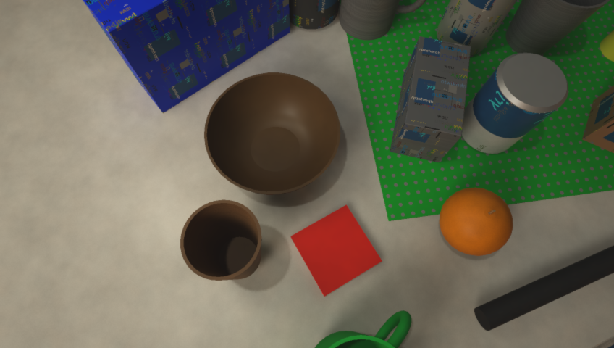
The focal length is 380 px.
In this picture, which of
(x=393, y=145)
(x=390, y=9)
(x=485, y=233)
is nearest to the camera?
(x=485, y=233)

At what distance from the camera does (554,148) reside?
0.483 metres

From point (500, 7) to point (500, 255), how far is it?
29.1 cm

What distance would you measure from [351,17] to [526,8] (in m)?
0.223

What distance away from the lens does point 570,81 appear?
0.520 meters

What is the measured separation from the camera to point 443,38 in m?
0.521

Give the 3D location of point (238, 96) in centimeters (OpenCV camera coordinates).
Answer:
(-8.4, -9.4, 45.9)

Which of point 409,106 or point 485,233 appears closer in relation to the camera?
point 485,233

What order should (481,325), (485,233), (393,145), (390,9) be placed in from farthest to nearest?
(390,9) → (393,145) → (481,325) → (485,233)

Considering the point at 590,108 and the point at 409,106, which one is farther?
the point at 590,108

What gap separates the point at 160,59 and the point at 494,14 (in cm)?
39.7

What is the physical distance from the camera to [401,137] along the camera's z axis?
1.431ft

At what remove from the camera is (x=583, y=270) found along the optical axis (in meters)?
0.404

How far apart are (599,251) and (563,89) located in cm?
20.1

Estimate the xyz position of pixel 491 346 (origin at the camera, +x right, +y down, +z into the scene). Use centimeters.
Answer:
(19.6, 18.3, 40.0)

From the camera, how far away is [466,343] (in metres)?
0.401

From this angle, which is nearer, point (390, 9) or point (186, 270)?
point (186, 270)

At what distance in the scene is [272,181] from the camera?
0.452 meters

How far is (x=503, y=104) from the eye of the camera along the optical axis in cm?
39.3

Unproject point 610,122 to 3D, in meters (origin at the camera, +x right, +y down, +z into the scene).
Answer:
(0.359, -0.061, 0.443)

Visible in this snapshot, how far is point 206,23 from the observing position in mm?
425

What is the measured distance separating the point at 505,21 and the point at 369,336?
0.501 meters

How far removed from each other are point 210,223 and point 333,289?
6.00 inches
